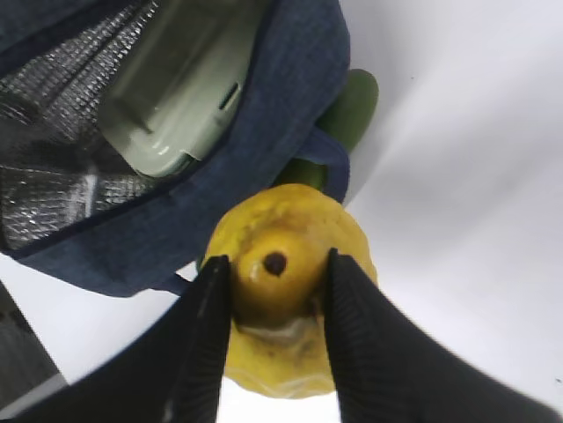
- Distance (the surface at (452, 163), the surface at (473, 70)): 0.065 m
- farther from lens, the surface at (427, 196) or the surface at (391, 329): the surface at (427, 196)
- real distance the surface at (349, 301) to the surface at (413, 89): 0.243 m
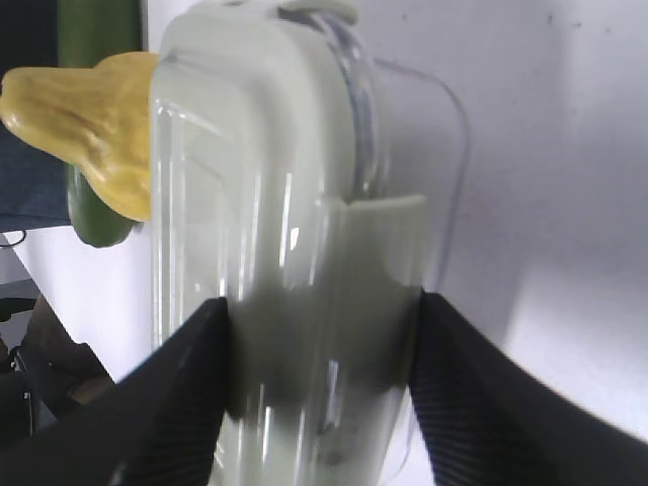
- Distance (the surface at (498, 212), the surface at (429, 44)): 0.052 m
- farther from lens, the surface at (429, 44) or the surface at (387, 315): the surface at (429, 44)
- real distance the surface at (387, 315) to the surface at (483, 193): 0.056 m
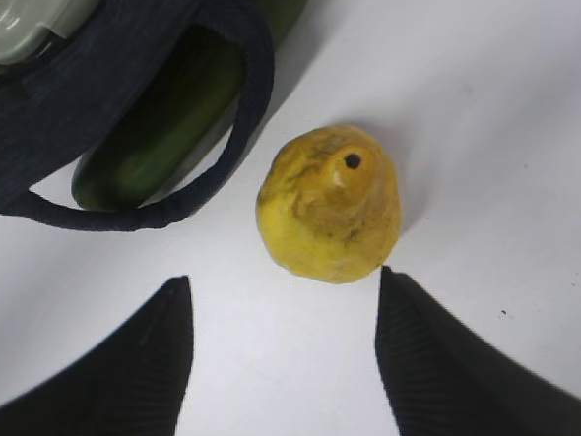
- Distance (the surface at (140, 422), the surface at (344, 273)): 0.145 m
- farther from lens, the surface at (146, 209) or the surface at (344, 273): the surface at (146, 209)
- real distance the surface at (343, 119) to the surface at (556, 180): 0.113 m
